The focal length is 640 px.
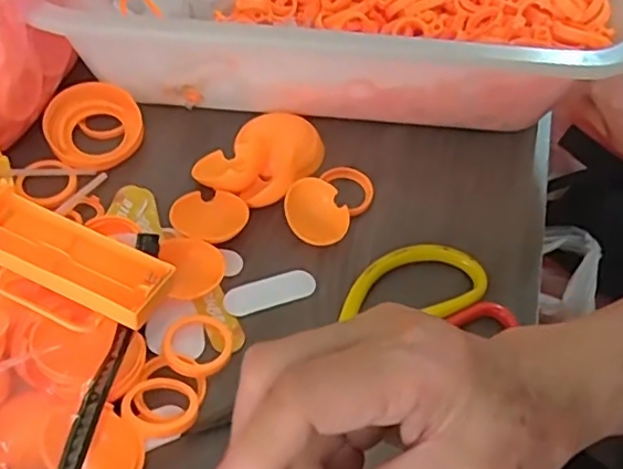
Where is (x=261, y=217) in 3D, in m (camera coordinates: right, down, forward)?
(-0.029, -0.010, 0.371)

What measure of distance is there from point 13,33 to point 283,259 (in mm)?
189

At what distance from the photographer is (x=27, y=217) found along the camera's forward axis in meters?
0.312

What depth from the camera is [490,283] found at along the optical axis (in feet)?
1.166

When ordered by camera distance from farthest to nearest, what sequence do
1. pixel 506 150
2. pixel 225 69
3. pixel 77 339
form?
pixel 506 150 → pixel 225 69 → pixel 77 339

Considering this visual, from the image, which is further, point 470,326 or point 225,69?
point 225,69

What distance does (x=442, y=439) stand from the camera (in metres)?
0.181

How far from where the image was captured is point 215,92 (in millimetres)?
413

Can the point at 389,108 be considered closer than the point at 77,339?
No

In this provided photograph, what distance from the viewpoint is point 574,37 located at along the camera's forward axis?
37.4cm

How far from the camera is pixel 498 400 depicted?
182 millimetres

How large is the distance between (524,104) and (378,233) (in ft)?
0.402

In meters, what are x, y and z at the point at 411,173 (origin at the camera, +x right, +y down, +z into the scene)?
(0.064, -0.039, 0.405)

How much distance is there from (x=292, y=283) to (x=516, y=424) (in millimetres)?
186

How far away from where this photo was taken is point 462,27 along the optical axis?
41.1 centimetres

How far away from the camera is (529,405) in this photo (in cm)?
18.8

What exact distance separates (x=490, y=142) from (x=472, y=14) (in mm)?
84

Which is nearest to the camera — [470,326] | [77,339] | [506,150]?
[77,339]

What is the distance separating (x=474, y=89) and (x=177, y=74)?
17.9cm

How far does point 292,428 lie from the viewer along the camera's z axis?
0.173 metres

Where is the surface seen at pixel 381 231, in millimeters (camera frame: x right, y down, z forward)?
(41, -2, 375)

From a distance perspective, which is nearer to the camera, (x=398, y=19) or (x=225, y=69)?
(x=225, y=69)

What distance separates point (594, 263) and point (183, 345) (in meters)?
0.371
